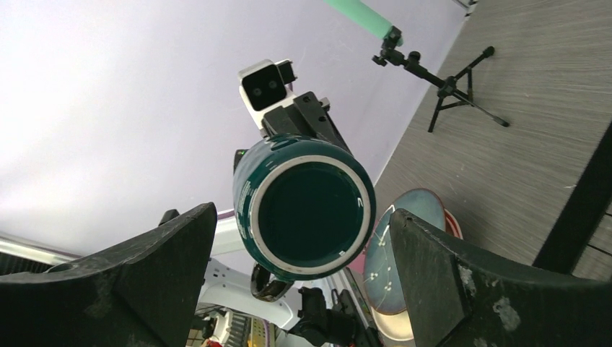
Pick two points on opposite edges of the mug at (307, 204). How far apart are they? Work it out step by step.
True size: about 8.0 cm
Endpoints: (237, 220), (373, 190)
Size in pixels = sqrt((373 - 237)^2 + (220 - 190)^2) = 139 px
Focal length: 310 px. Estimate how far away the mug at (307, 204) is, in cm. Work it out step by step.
Depth = focal length * true size / size in pixels = 310 * 8.0 / 139 = 17.8 cm
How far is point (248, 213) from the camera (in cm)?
17.0
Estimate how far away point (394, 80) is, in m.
0.809
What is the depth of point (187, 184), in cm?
80.8
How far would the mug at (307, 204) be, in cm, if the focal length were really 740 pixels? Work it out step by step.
Depth = focal length * true size / size in pixels = 740 * 8.0 / 139 = 42.6 cm
